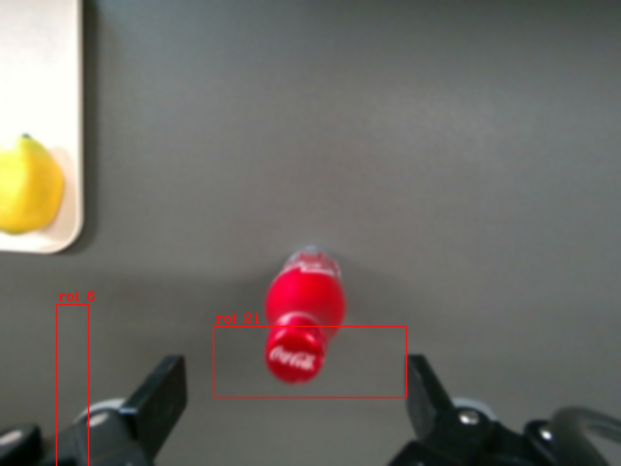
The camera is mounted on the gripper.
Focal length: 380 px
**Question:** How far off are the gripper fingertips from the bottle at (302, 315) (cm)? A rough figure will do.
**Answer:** 4 cm

